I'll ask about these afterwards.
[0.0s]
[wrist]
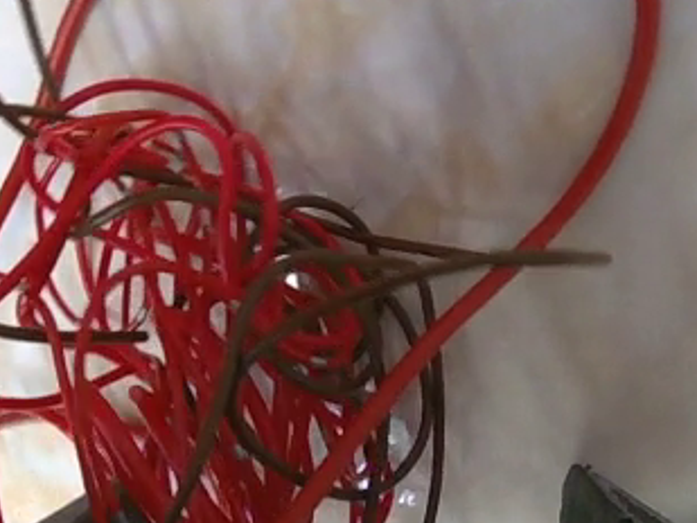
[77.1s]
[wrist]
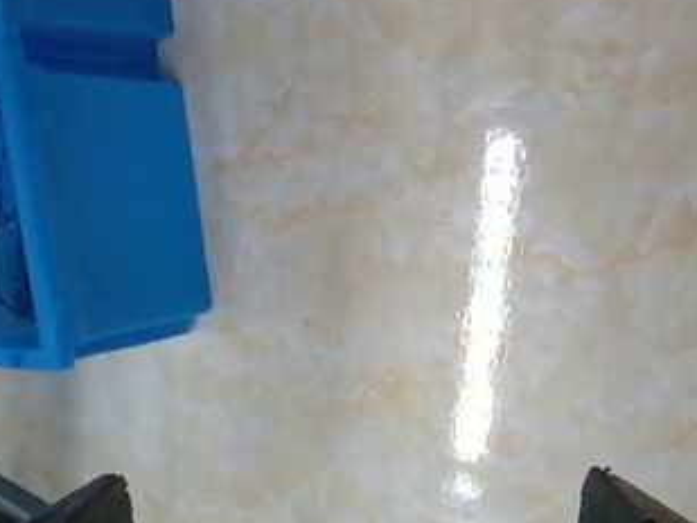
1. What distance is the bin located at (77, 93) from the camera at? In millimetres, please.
446 mm
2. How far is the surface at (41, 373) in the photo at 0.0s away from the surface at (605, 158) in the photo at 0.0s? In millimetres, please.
128 mm
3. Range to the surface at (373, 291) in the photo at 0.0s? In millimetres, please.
138 mm
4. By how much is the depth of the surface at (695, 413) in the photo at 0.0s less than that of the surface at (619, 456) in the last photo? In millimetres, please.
229 mm
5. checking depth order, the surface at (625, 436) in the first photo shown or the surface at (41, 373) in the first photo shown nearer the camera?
The surface at (625, 436) in the first photo shown
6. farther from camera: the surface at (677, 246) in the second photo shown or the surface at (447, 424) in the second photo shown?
The surface at (447, 424) in the second photo shown
